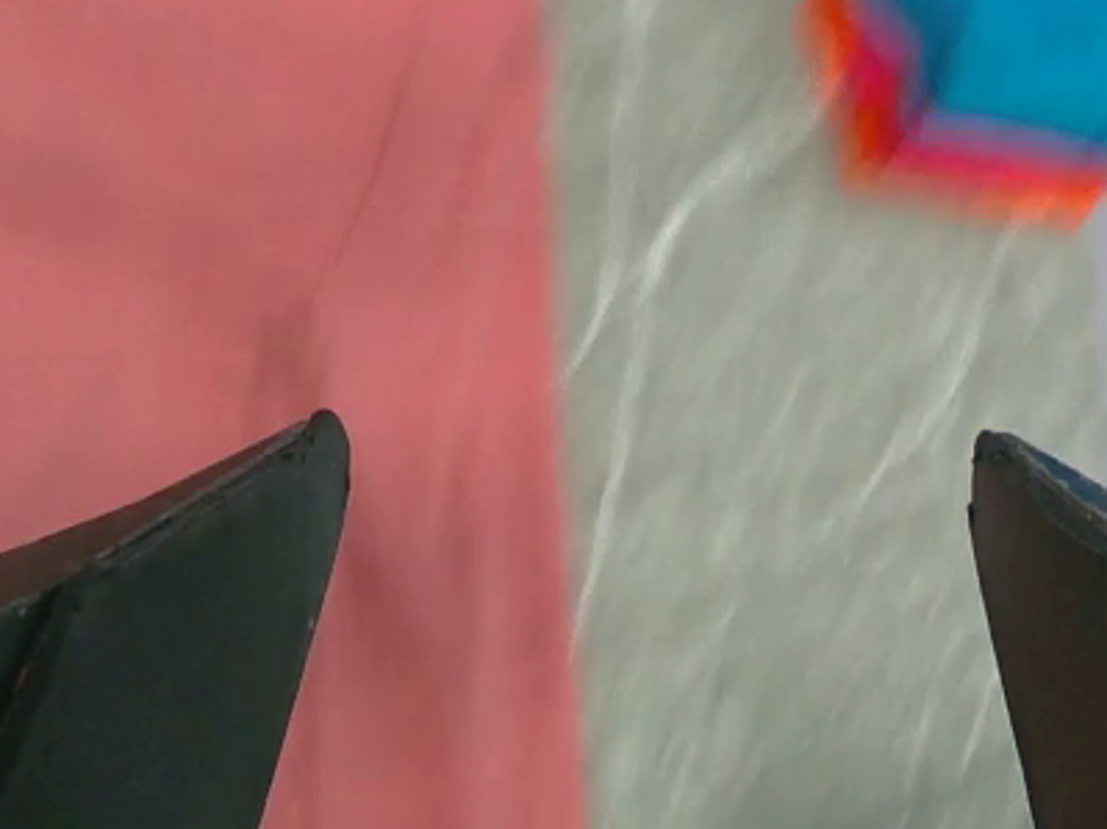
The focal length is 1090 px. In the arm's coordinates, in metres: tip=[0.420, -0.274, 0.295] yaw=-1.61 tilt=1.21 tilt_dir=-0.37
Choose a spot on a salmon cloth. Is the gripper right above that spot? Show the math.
Salmon cloth: at (181, 42)
Where the gripper would land: (130, 498)
Error right in the image ≈ -0.002 m
Error up in the image ≈ 0.159 m
Image right, in the arm's axes = (cos(yaw), sin(yaw)) = (cos(-1.61), sin(-1.61)) = (-0.039, -0.999)
Image up, in the arm's axes = (-sin(yaw), cos(yaw)) = (0.999, -0.039)
Move = error right · image right + error up · image up = -0.002 · (-0.039, -0.999) + 0.159 · (0.999, -0.039) = (0.159, -0.004) m
New position = tip + move = (0.420, -0.274) + (0.159, -0.004) = (0.579, -0.278) m
Length of the move = √(0.159² + (-0.004)²) = 0.159 m
Lined up (within 0.02 m)? 0.159 ≥ 0.02, so no
